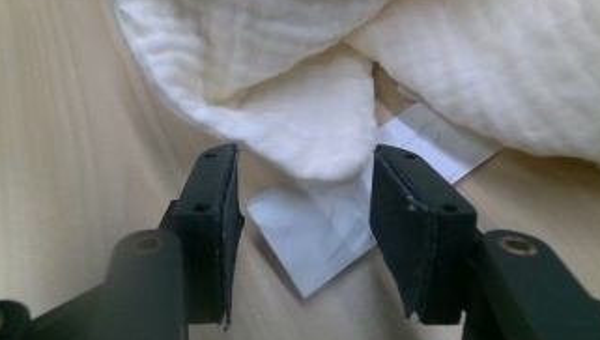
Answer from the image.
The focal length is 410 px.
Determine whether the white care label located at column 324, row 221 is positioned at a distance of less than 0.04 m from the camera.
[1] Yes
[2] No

2

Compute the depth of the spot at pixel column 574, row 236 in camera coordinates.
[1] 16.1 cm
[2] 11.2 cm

2

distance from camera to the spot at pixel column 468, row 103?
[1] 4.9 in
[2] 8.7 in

1

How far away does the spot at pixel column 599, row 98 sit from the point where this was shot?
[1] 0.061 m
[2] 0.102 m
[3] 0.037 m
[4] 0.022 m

2

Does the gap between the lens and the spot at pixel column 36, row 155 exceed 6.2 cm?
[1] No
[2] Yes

2

